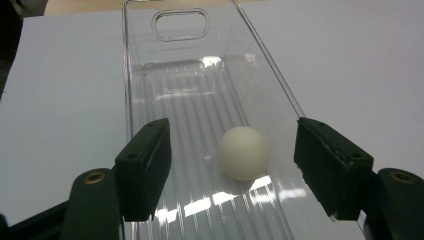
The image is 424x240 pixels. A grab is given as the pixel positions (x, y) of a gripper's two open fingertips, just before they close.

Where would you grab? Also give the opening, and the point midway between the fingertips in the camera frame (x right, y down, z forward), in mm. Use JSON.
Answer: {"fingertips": [[188, 159], [292, 162]], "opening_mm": 85, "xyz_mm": [23, 34, 177]}

